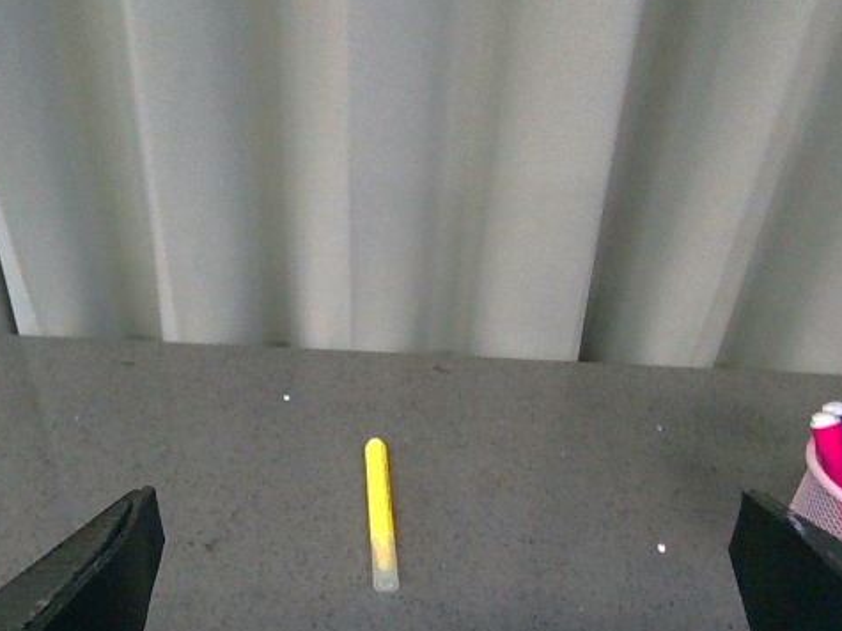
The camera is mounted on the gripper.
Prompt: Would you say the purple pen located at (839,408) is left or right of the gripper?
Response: Right.

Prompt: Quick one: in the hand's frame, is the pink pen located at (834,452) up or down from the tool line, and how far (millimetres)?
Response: 169 mm down.

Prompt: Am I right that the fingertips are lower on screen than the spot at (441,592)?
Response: No.

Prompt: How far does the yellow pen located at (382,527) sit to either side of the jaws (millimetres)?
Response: 4 mm to the left.

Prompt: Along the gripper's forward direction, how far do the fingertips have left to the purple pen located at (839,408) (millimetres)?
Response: 256 mm.

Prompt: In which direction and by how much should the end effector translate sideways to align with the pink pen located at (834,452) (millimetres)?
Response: 251 mm to the right.

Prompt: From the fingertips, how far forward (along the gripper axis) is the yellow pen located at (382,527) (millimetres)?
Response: 270 mm.

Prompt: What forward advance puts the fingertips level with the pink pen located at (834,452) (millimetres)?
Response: 242 mm.

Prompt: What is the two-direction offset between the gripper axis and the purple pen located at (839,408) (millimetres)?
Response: 255 mm to the right, then 148 mm down.

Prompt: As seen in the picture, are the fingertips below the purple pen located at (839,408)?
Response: Yes.

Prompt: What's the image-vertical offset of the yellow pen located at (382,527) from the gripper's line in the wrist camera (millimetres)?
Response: 248 mm down.

